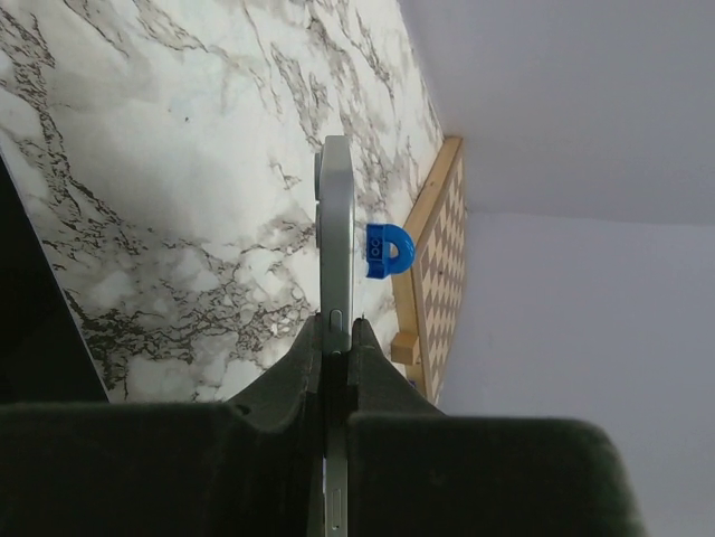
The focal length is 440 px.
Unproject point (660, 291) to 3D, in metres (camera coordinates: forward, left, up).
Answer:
(0.791, -0.549, -0.032)

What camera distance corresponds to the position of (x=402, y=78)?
0.42 m

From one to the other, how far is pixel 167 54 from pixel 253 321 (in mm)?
131

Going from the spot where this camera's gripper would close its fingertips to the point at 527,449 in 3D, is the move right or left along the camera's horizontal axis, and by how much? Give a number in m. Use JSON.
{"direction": "right", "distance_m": 0.019}

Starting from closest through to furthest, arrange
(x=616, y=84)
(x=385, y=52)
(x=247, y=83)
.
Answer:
(x=247, y=83) → (x=385, y=52) → (x=616, y=84)

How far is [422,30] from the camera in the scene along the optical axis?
43.9 centimetres

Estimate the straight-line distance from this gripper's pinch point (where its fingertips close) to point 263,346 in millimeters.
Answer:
112

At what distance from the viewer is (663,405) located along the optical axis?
75.5 centimetres

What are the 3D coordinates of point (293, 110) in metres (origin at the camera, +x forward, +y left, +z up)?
(0.250, 0.039, 0.094)

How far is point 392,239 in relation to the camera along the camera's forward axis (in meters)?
0.38

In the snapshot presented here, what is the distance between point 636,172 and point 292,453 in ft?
2.41

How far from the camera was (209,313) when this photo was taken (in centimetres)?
20.2

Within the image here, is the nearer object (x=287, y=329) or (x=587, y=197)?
(x=287, y=329)

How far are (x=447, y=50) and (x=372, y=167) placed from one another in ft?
0.62

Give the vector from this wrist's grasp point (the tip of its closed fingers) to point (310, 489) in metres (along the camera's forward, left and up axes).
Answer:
(-0.067, 0.003, -0.022)

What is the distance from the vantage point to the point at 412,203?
505 mm

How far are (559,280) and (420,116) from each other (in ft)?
1.68

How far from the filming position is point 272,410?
0.07 m

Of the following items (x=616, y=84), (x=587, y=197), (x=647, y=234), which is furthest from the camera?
(x=647, y=234)

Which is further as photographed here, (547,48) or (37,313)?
(547,48)

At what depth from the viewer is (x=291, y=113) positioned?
9.76 inches

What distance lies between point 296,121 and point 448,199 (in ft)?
1.12

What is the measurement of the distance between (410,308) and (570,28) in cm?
31.0

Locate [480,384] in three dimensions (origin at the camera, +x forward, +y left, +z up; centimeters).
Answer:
(85.5, -23.6, -21.6)

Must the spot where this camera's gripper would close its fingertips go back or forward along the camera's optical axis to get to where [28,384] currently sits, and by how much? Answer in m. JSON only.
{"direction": "back", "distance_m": 0.028}

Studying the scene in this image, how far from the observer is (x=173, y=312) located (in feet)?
0.59

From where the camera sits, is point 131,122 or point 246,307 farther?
point 246,307
